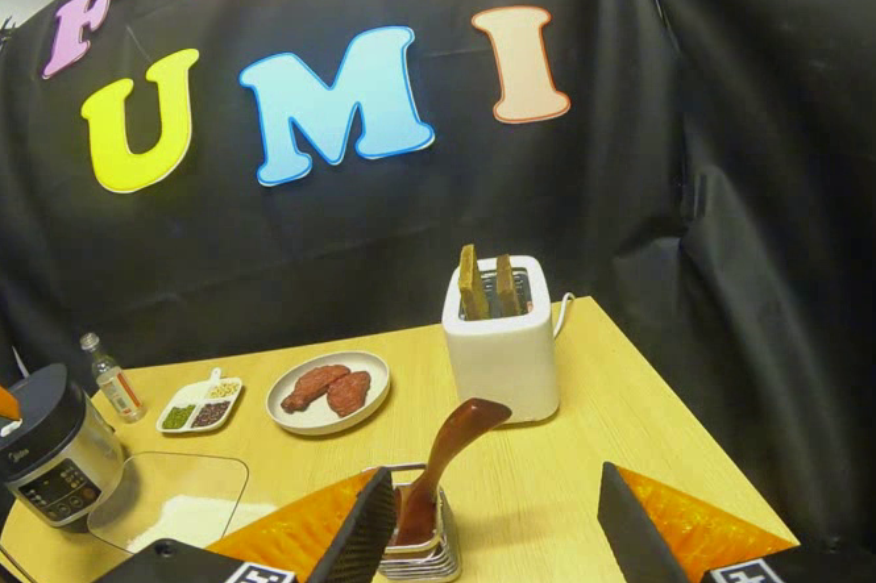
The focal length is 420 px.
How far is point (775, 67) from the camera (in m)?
0.516
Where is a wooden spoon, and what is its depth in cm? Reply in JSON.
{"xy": [472, 420], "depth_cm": 26.6}
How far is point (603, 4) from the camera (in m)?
0.715
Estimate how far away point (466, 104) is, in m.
0.744
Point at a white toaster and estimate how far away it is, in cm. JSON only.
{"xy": [501, 348], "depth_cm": 44.3}
